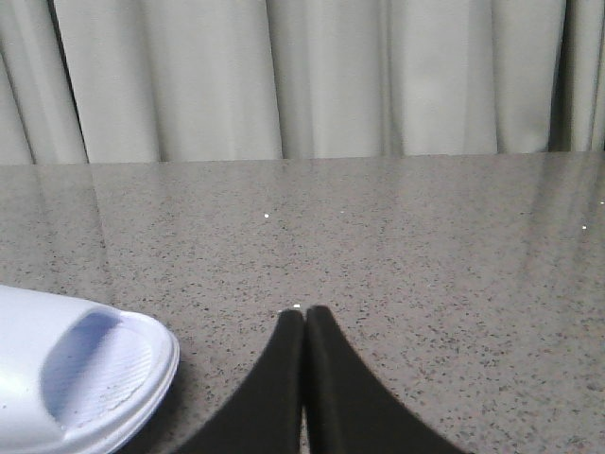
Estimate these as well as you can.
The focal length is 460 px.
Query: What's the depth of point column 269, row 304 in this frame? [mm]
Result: approx. 301 millimeters
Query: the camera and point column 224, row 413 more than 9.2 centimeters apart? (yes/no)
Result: no
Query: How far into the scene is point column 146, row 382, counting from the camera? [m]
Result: approx. 0.200 meters
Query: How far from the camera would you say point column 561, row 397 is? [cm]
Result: approx. 22.1 centimeters
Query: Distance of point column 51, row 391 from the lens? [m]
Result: approx. 0.196 meters
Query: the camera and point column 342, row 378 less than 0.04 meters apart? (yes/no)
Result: no
